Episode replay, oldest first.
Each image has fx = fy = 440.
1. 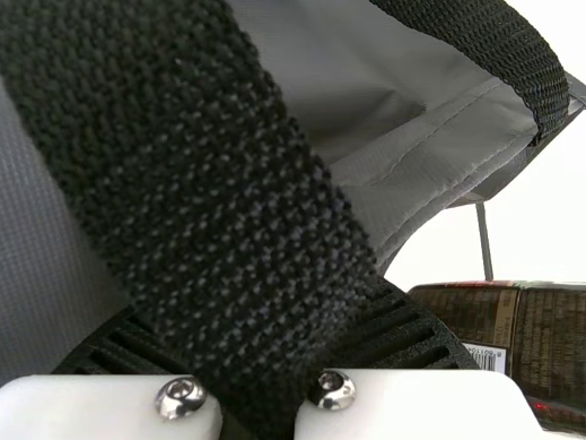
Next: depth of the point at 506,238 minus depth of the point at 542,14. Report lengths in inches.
3.5 in, approximately.
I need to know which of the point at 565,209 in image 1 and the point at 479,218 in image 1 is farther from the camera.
The point at 565,209 in image 1.
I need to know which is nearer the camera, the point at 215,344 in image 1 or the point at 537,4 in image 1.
The point at 215,344 in image 1, by the look of it.
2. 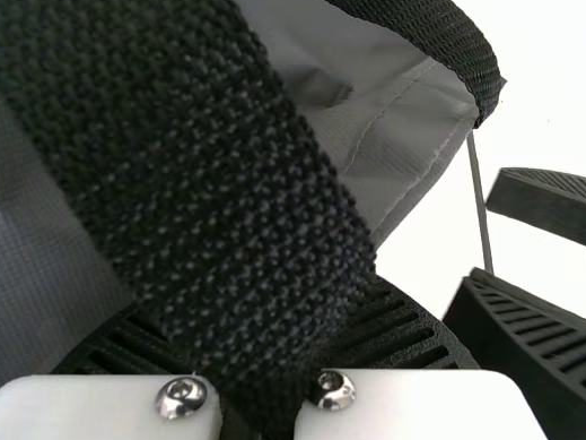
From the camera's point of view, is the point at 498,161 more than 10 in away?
Yes
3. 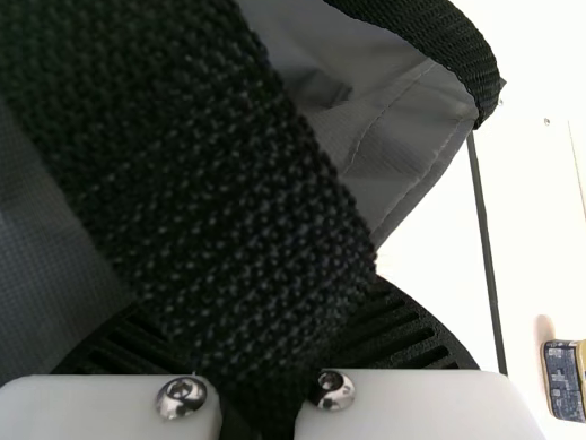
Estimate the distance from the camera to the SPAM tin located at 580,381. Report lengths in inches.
It's about 18.9 in away.
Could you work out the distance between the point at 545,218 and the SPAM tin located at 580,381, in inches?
About 8.8 in.
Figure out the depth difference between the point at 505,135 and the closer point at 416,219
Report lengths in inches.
Depth difference is 5.3 in.
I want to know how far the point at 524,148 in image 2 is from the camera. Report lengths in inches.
The point at 524,148 in image 2 sits about 23.8 in away.
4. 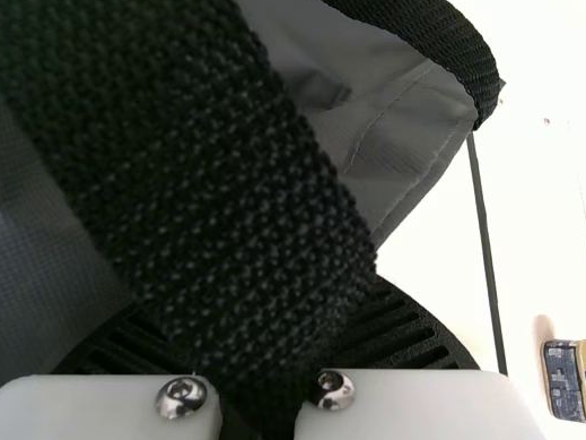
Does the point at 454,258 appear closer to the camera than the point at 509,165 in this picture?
Yes
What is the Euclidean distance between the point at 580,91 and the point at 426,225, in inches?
Looks like 14.8 in.
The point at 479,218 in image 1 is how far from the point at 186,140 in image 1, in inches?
I'd say 19.7 in.
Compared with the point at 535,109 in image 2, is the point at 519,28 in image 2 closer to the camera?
Yes
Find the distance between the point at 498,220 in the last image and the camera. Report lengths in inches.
Depth: 20.9 in.
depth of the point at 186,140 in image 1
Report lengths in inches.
Looks like 2.7 in.
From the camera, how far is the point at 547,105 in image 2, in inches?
About 25.7 in.
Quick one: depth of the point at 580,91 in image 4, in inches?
It's 24.3 in away.
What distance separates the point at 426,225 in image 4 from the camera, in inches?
17.8 in, roughly.
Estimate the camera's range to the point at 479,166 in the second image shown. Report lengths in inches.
The camera is 20.9 in from the point at 479,166 in the second image shown.
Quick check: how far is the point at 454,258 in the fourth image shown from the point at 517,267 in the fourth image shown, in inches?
About 4.9 in apart.
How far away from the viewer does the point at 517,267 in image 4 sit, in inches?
The camera is 21.1 in from the point at 517,267 in image 4.
